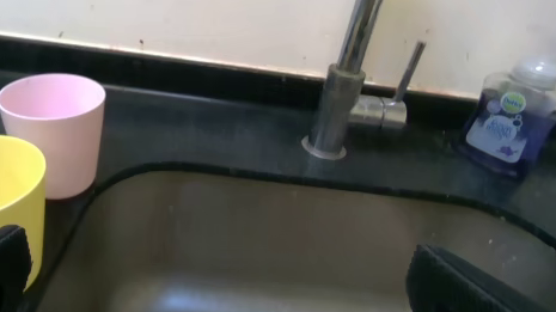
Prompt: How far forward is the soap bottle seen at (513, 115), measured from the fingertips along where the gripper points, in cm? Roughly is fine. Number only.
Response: 26

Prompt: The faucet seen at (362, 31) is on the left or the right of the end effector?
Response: right

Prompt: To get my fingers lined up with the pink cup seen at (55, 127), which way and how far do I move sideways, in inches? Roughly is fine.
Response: left 5

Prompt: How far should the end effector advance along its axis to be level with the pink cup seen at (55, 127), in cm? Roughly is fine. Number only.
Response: 14

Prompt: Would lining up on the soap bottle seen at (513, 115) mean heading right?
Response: Yep.

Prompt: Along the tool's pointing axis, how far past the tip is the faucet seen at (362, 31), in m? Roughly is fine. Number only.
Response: 0.26

